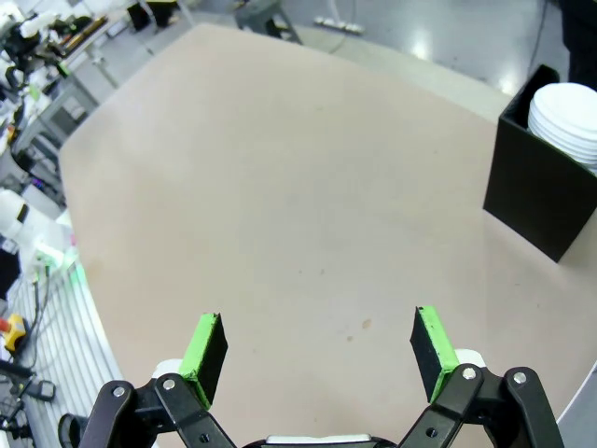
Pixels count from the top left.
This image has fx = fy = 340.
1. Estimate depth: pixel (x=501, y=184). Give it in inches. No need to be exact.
approximately 11 inches
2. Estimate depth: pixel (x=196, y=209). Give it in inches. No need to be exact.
approximately 19 inches
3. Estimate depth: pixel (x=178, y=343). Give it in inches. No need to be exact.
approximately 15 inches
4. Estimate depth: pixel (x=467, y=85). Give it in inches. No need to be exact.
approximately 63 inches
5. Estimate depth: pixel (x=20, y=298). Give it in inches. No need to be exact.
approximately 31 inches
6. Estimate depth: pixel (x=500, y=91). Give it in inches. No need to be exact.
approximately 60 inches
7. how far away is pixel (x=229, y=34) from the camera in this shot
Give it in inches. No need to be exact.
approximately 31 inches
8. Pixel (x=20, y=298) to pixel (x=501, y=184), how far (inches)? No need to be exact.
approximately 48 inches
